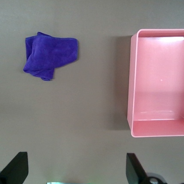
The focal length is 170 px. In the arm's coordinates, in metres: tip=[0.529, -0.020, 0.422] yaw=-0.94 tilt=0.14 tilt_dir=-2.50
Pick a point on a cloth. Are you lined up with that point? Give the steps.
Cloth: pixel (49, 54)
Going straight down, the gripper lands at: (85, 81)
Error right in the picture ≈ -0.109 m
Error up in the picture ≈ 0.091 m
Picture right, in the arm's axes = (cos(yaw), sin(yaw)) = (cos(-0.94), sin(-0.94)) = (0.590, -0.808)
Picture up, in the arm's axes = (-sin(yaw), cos(yaw)) = (0.808, 0.590)
Move = error right · picture right + error up · picture up = -0.109 · (0.590, -0.808) + 0.091 · (0.808, 0.590) = (0.009, 0.142) m
Goal = tip + move = (0.529, -0.020) + (0.009, 0.142) = (0.538, 0.122) m
Distance to move = √(0.009² + 0.142²) = 0.142 m
Lined up (within 0.02 m)? 0.142 ≥ 0.02, so no
